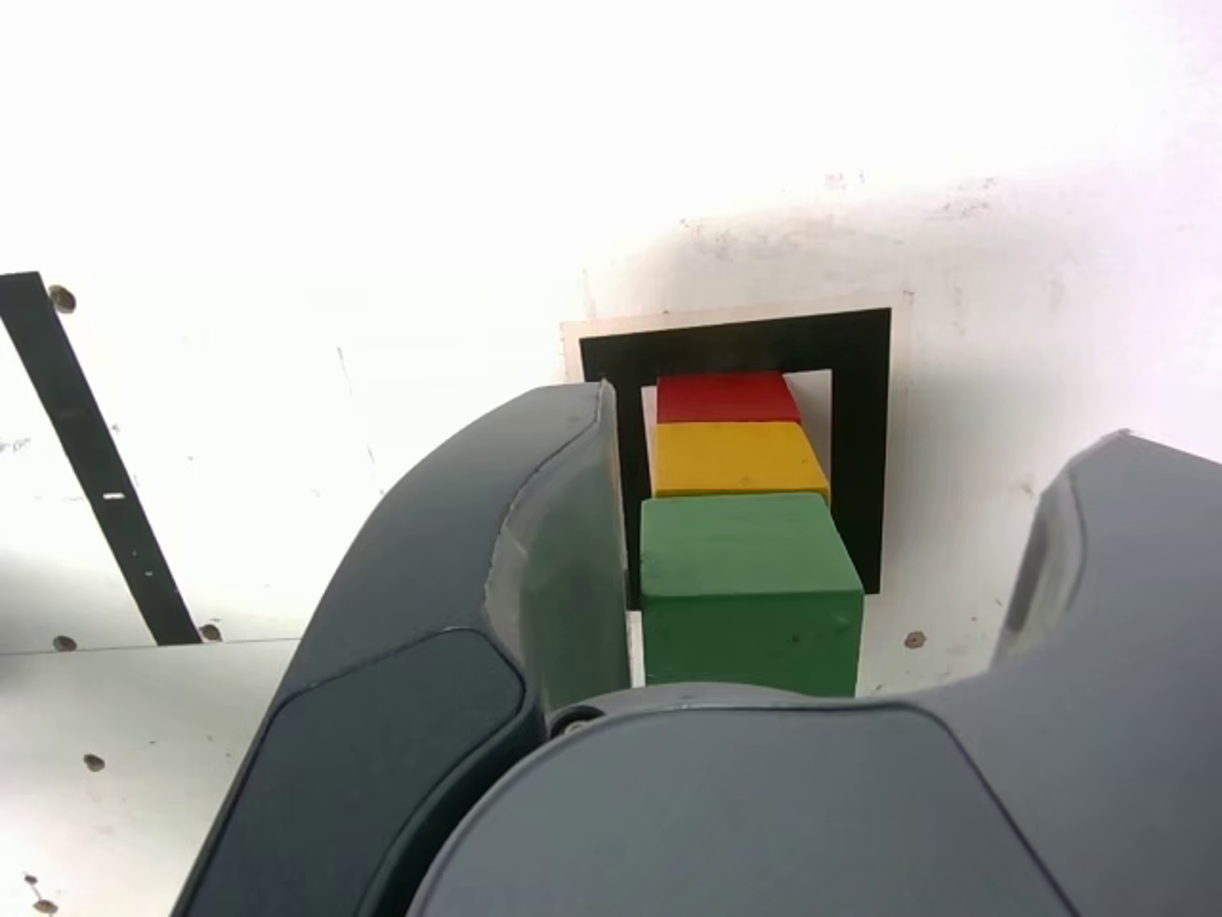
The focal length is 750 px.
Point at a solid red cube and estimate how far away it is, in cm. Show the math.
Location: (718, 396)
Edge pixels: (657, 398), (791, 396)
Size in pixels = √((791 - 657)² + (398 - 396)²) = 134 px
Real size ≈ 3.9 cm
Distance from the camera = focal length × real size / size in pixels = 750 × 3.9 / 134 = 21.8 cm
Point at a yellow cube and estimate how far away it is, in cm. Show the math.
Location: (701, 457)
Edge pixels: (655, 457), (817, 462)
Size in pixels = √((817 - 655)² + (462 - 457)²) = 162 px
Real size ≈ 3.9 cm
Distance from the camera = focal length × real size / size in pixels = 750 × 3.9 / 162 = 18.1 cm
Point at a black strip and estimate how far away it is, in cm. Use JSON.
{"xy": [44, 348], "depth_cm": 25.0}
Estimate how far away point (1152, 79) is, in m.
0.199
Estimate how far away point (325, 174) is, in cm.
22.1
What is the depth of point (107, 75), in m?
0.213
